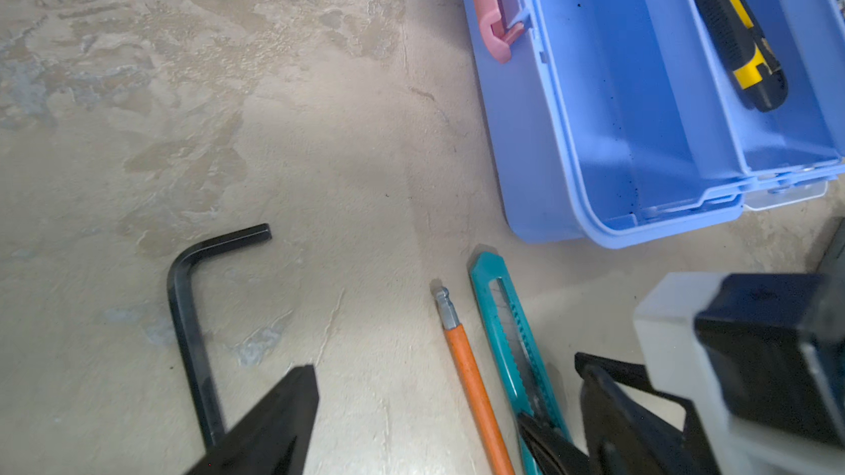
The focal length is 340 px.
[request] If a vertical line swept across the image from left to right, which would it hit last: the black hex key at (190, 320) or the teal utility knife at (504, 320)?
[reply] The teal utility knife.
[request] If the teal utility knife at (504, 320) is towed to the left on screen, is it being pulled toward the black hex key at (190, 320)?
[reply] Yes.
